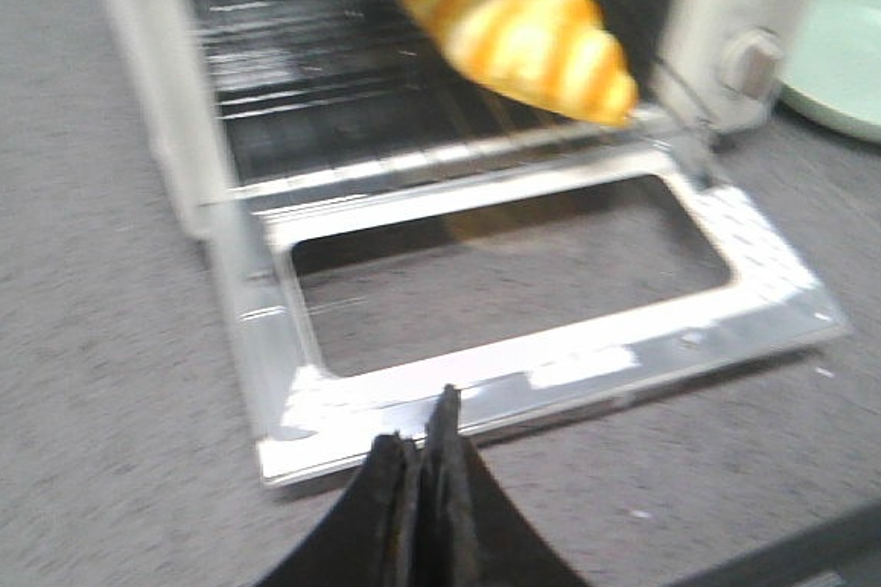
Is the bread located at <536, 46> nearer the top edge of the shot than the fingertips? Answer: yes
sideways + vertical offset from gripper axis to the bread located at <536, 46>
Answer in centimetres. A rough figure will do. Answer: 6 right and 7 up
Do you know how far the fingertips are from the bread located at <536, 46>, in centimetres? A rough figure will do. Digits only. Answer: 30
